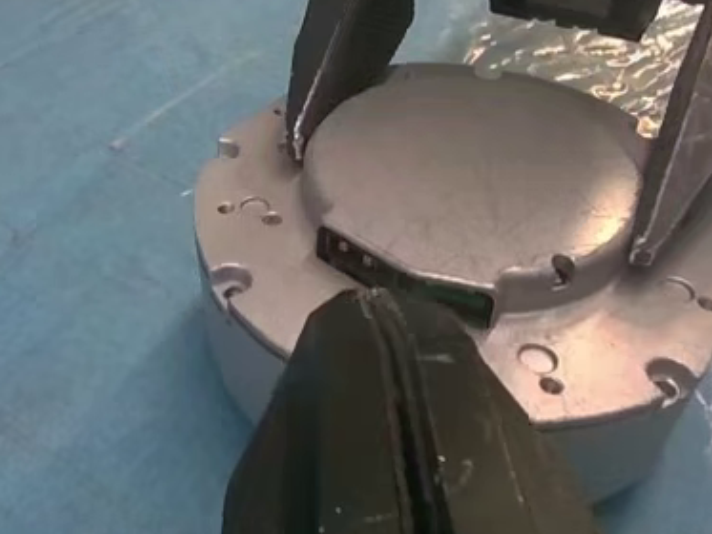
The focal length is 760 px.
Prompt: distance camera the motor housing located at <245, 355>
I need it in millimeters. Number only.
Response: 116

Prompt: What's the length of the vector from the surface at <462, 199> to the motor housing located at <245, 355> in millimeters? Number only.
Response: 44

Prompt: Camera distance of the surface at <462, 199> in millimeters? Number only.
Response: 127

